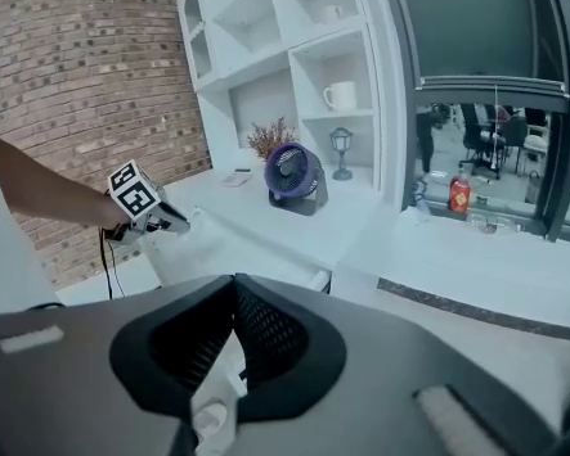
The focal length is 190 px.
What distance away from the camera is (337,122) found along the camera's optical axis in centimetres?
76.8

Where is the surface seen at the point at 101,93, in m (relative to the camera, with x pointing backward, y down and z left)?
(-0.561, -0.667, 0.936)

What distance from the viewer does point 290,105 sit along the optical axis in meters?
0.926

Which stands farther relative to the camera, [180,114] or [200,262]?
[180,114]

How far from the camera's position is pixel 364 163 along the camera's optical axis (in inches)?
32.44

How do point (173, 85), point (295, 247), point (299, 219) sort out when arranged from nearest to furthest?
point (295, 247)
point (299, 219)
point (173, 85)

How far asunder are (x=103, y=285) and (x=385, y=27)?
75.92 inches

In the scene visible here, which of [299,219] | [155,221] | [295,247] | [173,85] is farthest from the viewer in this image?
[173,85]

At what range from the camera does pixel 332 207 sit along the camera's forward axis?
0.575 metres

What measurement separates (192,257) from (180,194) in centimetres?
39.5

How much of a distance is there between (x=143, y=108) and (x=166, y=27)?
0.592 metres

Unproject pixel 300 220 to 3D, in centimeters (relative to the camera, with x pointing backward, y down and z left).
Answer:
(-54.1, -2.0, -4.2)

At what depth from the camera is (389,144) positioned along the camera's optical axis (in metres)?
0.601

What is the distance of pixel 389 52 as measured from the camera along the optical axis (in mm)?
519

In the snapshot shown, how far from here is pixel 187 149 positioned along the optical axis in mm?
1095

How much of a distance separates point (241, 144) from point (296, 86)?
2.549 feet

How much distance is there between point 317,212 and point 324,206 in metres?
0.041

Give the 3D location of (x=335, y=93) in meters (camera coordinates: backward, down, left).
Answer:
(-0.552, -0.427, -0.186)

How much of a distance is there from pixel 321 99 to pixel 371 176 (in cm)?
37.2

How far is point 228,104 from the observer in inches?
42.67

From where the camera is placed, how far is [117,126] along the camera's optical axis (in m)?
0.707

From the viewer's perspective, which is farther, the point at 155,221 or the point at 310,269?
the point at 310,269
